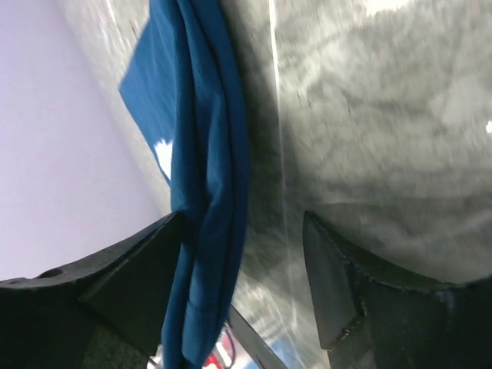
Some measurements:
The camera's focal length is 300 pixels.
(1) Horizontal alignment with the blue cloth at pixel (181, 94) requires moving which way, left or right?
Solution: left
(2) Tell me how far into the scene the blue cloth sits, measured from the camera. (in cm) Round it.
Solution: 13
